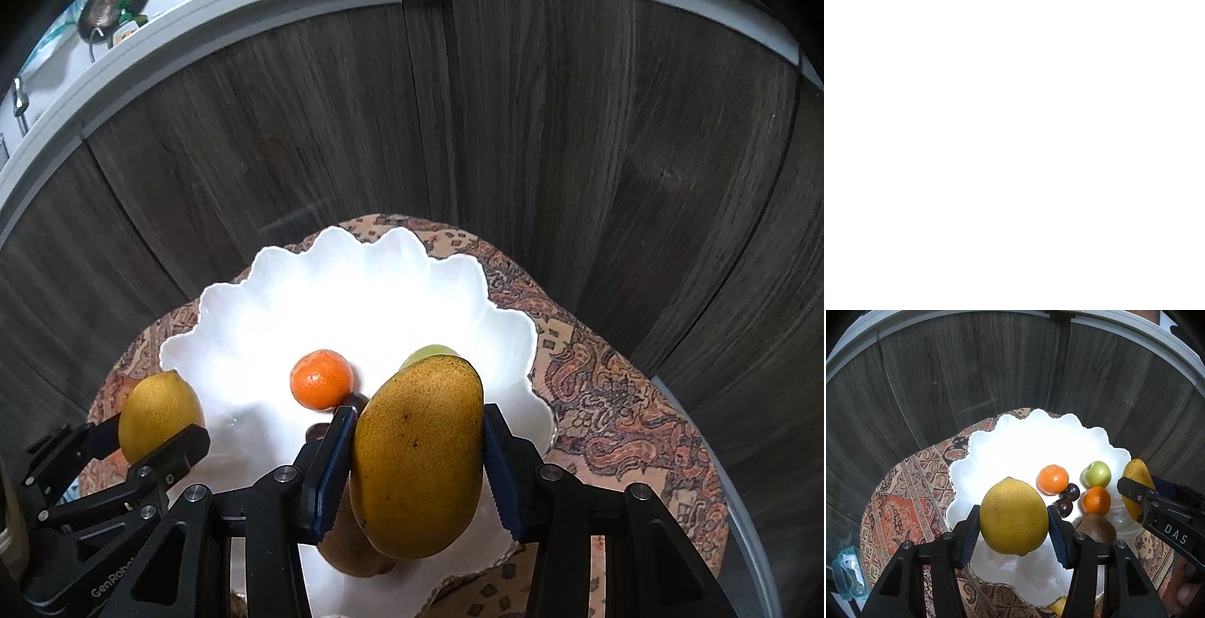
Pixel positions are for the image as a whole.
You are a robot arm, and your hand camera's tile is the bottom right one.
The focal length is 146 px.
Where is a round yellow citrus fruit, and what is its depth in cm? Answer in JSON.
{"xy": [1014, 515], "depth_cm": 8.8}
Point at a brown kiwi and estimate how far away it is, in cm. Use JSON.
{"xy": [1098, 529], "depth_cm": 14.1}
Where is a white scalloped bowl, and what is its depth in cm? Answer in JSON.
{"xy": [1006, 442], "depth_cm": 23.3}
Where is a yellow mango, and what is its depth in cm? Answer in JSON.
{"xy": [1134, 473], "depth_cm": 12.0}
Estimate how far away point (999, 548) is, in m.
0.09
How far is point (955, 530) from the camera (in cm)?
7.9
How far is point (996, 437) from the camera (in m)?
0.22
